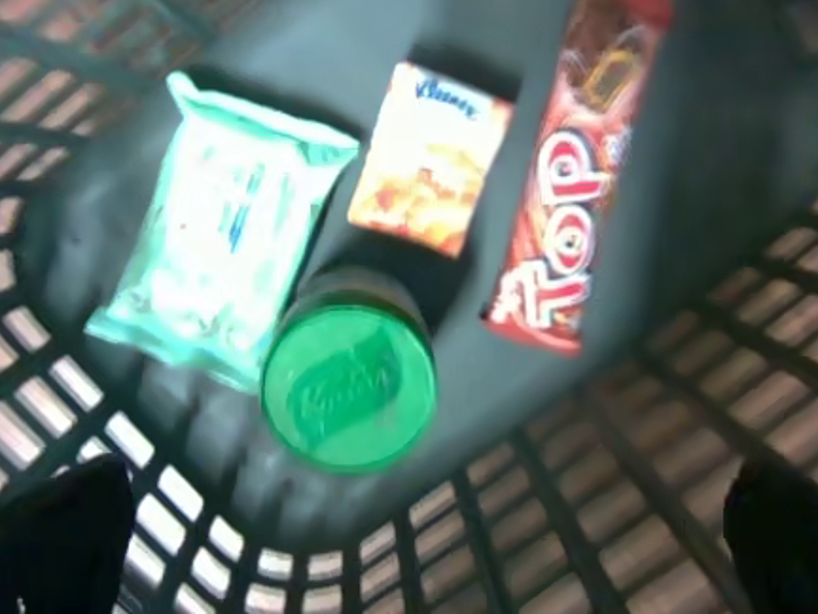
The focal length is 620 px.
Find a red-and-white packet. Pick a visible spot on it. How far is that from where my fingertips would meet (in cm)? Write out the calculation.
Where the fingertips would meet: at (418, 492), depth ~ 9.5 cm
Red-and-white packet: at (620, 18), depth ~ 28.0 cm
Forward = object depth - fingertip depth = 28.0 - 9.5 = 18.5 cm
Right of the fingertips ~ 9.1 cm
Down from the fingertips ~ -15.1 cm
Total distance = sqrt(forward**2 + right**2 + down**2) = sqrt(18.5**2 + 9.1**2 + (-15.1)**2) = 25.6 cm
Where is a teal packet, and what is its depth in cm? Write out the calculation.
Location: (254, 160)
Opposite edges: (170, 365), (265, 109)
Apparent size = sqrt((265 - 170)**2 + (365 - 109)**2) = 273 px
Physical size ~ 12.4 cm
Distance from the camera = focal length * physical size / apparent size = 620 * 12.4 / 273 = 28.2 cm
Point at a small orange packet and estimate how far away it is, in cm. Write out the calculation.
Location: (444, 122)
Opposite edges: (402, 237), (456, 82)
Apparent size = sqrt((456 - 402)**2 + (237 - 82)**2) = 164 px
Physical size ~ 6.9 cm
Distance from the camera = focal length * physical size / apparent size = 620 * 6.9 / 164 = 26.1 cm
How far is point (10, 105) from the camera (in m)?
0.199
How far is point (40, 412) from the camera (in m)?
0.249
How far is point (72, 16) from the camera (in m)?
0.180
